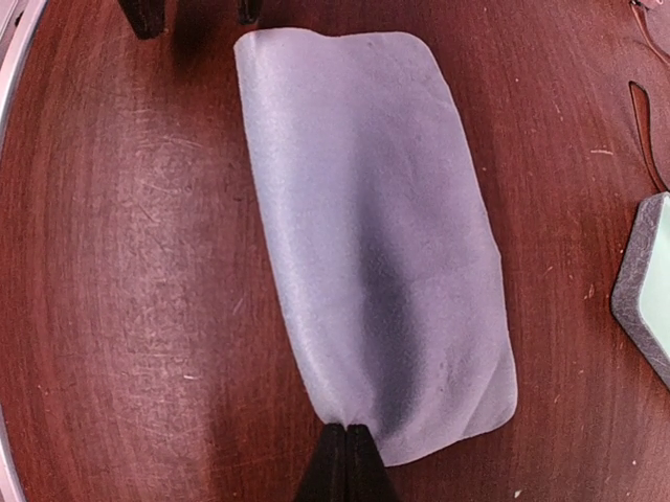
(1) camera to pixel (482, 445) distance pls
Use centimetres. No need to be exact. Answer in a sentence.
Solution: The z-distance from the camera to pixel (482, 445) is 10cm.
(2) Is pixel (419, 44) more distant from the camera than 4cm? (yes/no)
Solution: yes
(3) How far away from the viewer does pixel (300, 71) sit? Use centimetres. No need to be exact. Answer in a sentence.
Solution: Measured from the camera, pixel (300, 71) is 10cm away.
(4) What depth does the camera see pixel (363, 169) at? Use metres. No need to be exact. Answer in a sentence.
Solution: The distance between the lens and pixel (363, 169) is 0.10m.
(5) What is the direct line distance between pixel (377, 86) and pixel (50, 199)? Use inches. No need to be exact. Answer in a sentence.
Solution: Measured point to point, pixel (377, 86) and pixel (50, 199) are 4in apart.
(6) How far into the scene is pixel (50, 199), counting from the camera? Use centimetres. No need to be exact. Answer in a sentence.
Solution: From where the picture was taken, pixel (50, 199) is about 8cm away.
